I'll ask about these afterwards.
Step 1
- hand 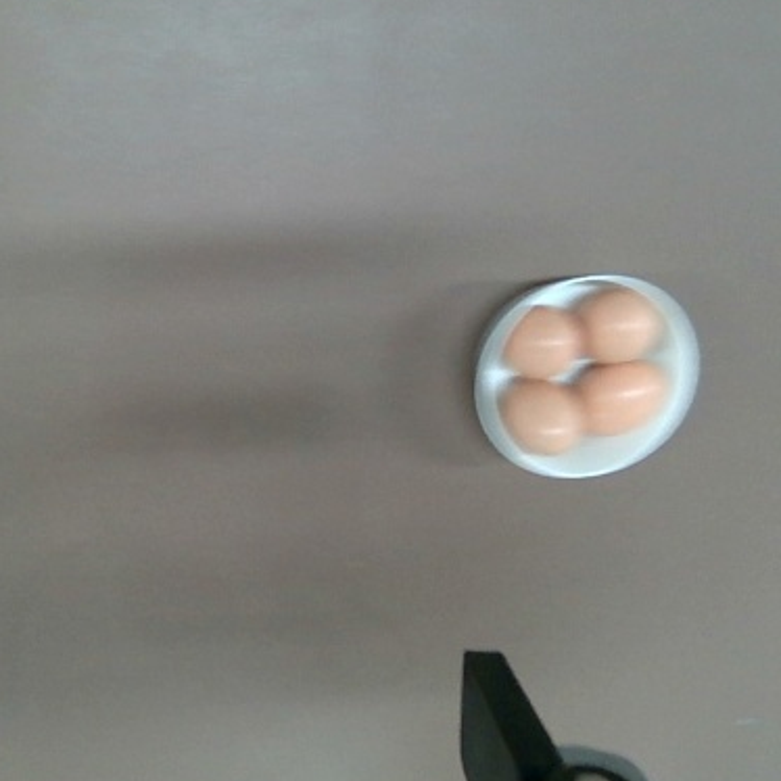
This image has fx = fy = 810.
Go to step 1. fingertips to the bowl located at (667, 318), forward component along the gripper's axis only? roughly 30.1 cm
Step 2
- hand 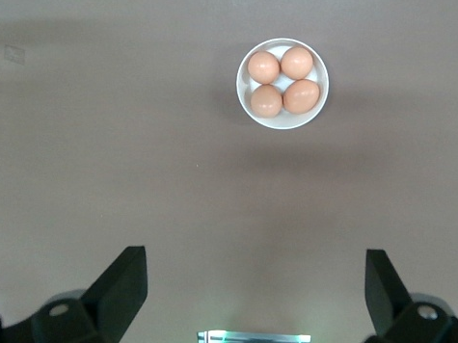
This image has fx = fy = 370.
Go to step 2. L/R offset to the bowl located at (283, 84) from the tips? right 1.4 cm
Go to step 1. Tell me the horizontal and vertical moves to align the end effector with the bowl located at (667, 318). right 23.2 cm, up 5.6 cm
